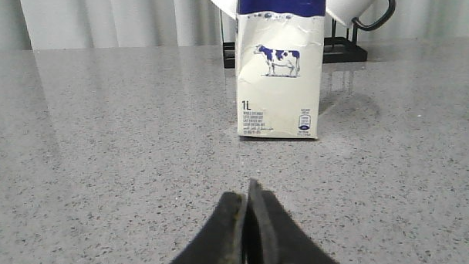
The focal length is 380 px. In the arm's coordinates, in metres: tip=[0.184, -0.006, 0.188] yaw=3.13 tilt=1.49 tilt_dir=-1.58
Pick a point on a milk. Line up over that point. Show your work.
Milk: at (278, 49)
Going straight down, the gripper lands: below the picture
Error right in the picture ≈ 0.031 m
Error up in the picture ≈ 0.219 m
Picture right, in the arm's axes = (cos(yaw), sin(yaw)) = (cos(3.13), sin(3.13)) = (-1.000, 0.012)
Picture up, in the arm's axes = (-sin(yaw), cos(yaw)) = (-0.012, -1.000)
Move = error right × picture right + error up × picture up = 0.031 × (-1.000, 0.012) + 0.219 × (-0.012, -1.000) = (-0.034, -0.219) m
Goal = tip + move = (0.184, -0.006) + (-0.034, -0.219) = (0.150, -0.225) m
Length of the move = √((-0.034)² + (-0.219)²) = 0.222 m
Lined up before moving (within 0.02 m)? 0.222 ≥ 0.02, so no
